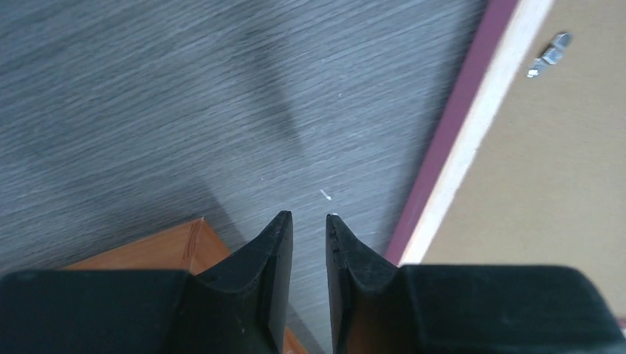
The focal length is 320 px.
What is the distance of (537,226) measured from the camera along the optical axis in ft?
0.785

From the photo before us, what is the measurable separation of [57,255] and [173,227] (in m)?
0.077

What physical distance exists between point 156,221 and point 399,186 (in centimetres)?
15.1

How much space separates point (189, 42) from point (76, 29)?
4.6 centimetres

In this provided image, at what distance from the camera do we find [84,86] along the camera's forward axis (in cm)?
14.7

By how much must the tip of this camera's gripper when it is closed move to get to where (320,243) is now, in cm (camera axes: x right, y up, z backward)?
(0.8, -2.6, -7.1)

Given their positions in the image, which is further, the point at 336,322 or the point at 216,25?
the point at 216,25

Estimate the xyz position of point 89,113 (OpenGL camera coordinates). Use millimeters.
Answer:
(-108, 32, -153)

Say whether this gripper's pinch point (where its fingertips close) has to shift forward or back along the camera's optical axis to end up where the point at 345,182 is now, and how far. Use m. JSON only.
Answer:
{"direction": "forward", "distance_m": 0.045}

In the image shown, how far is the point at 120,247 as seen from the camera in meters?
0.199

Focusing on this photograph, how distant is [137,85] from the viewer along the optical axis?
0.149 metres

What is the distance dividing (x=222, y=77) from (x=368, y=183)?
0.103m

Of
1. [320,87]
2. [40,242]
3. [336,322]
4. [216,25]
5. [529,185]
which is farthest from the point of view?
[529,185]

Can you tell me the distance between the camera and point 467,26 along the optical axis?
153 mm

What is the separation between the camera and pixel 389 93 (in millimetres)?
167

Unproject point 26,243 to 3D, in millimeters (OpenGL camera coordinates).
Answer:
(-172, -39, -190)

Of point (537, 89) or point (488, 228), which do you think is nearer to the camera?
point (537, 89)

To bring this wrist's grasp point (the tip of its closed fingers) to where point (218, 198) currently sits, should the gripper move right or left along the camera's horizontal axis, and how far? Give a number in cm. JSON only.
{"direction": "left", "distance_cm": 5.3}

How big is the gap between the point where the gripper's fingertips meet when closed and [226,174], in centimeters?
6.0

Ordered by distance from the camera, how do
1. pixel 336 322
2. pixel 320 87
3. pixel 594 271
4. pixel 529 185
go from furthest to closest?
pixel 594 271
pixel 529 185
pixel 320 87
pixel 336 322

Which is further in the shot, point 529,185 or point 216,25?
point 529,185

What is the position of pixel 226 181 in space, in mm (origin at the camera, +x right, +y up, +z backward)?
(-50, -1, -184)

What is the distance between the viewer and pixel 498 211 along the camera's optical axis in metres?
0.225

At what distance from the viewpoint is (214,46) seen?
0.144 m

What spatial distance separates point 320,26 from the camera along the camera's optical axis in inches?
5.71

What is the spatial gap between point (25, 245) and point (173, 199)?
3.79 inches

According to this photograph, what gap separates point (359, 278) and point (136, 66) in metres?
0.138
